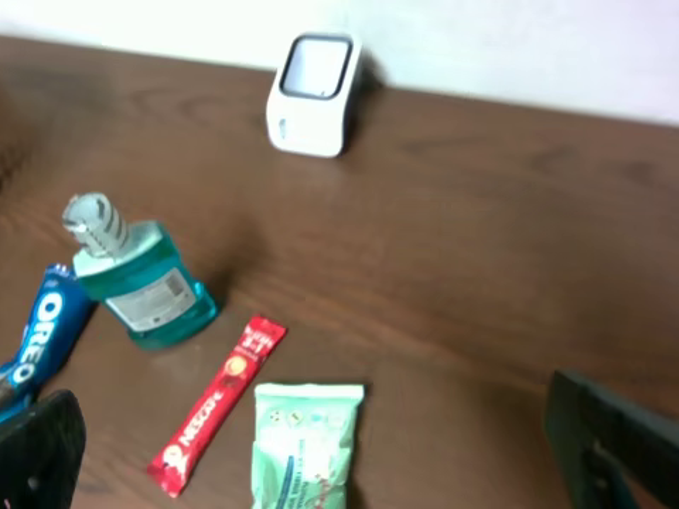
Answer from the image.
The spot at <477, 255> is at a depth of 44.5 cm.
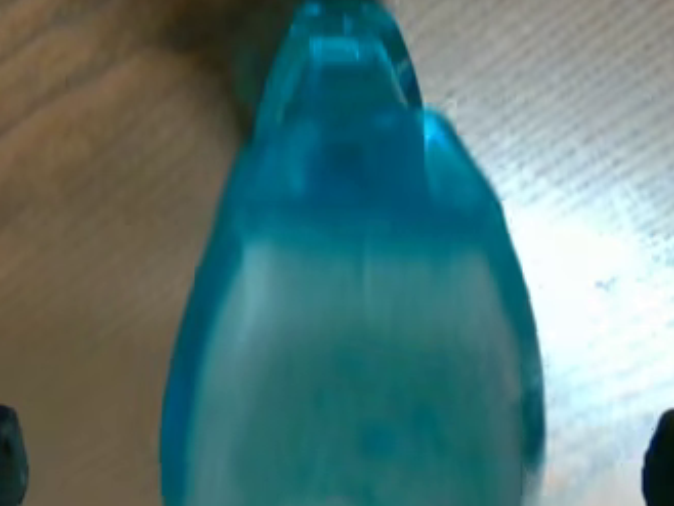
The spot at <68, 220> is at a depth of 19.2 cm.
